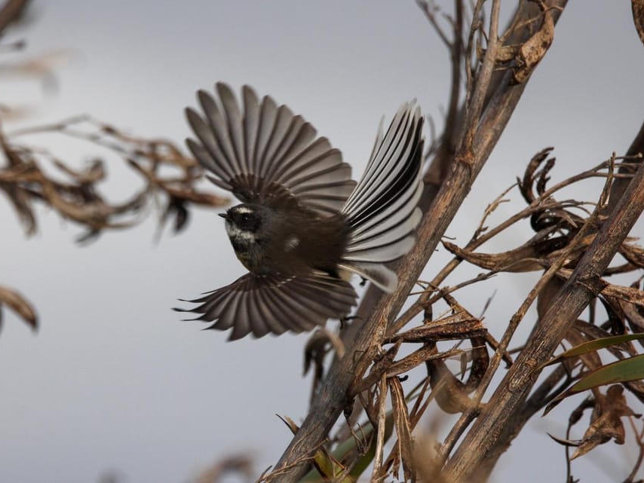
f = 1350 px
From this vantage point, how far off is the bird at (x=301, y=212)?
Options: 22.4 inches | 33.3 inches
22.4 inches
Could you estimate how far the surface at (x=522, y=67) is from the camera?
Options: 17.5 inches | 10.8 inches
17.5 inches
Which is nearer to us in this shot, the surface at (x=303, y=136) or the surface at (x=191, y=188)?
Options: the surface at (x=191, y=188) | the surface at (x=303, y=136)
the surface at (x=303, y=136)
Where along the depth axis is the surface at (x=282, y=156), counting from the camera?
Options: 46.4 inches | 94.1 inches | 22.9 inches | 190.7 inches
22.9 inches
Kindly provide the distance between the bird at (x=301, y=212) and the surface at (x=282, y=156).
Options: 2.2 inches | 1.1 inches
1.1 inches
